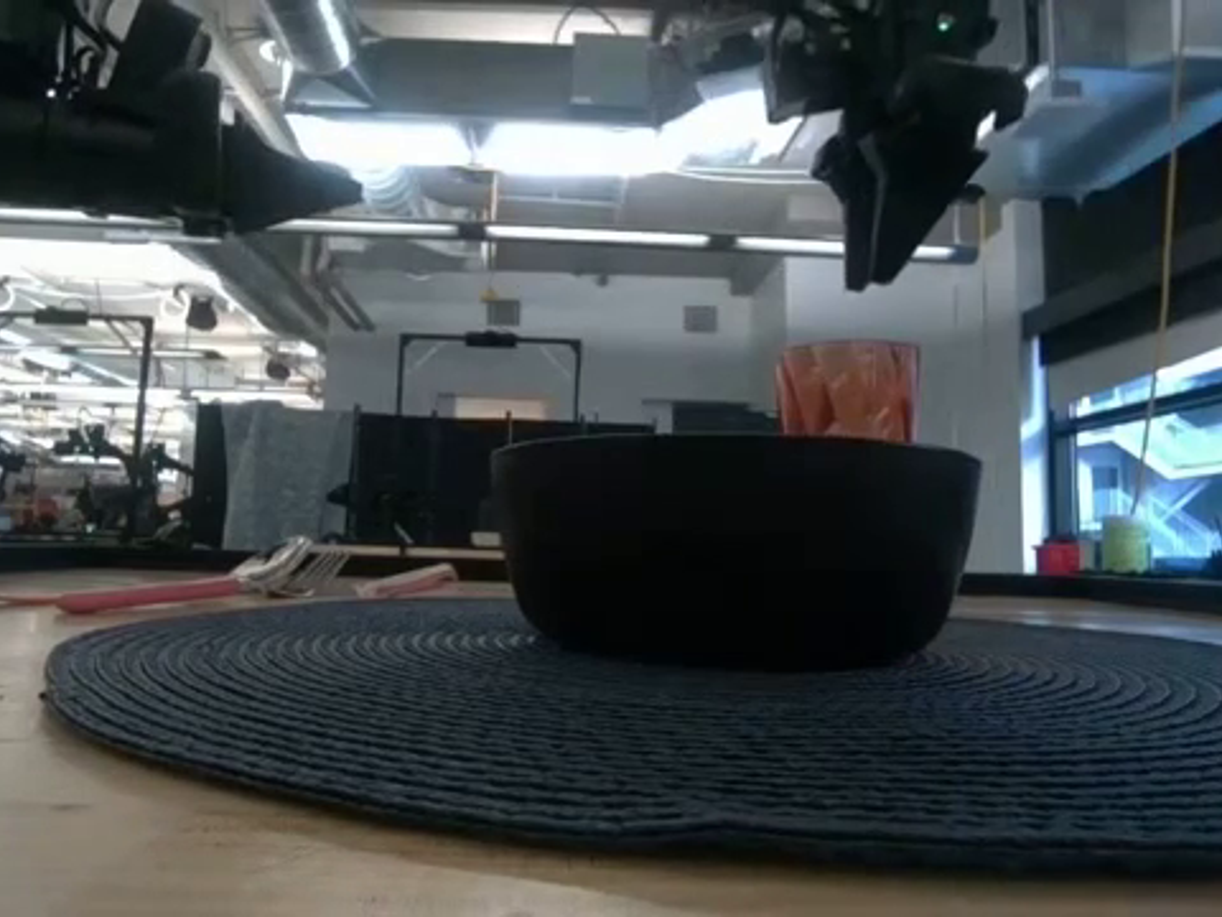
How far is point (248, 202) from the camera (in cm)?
44.9
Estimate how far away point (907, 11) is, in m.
0.444
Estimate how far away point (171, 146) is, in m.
0.371
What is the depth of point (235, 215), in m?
0.435
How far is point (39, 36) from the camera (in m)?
0.421
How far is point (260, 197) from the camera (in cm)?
45.5
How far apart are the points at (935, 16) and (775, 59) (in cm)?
8.4
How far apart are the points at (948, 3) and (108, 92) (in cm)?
43.5
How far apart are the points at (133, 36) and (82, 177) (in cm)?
7.5
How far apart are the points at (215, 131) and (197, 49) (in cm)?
11.7
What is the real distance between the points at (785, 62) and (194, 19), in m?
0.309
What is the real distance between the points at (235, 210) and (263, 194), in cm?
2.8
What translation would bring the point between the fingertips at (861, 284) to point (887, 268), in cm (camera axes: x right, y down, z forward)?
0.3, -0.2, -3.1
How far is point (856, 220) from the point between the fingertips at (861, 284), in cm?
4.9
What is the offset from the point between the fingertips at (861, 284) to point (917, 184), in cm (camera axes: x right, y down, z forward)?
1.3, -4.3, -4.5
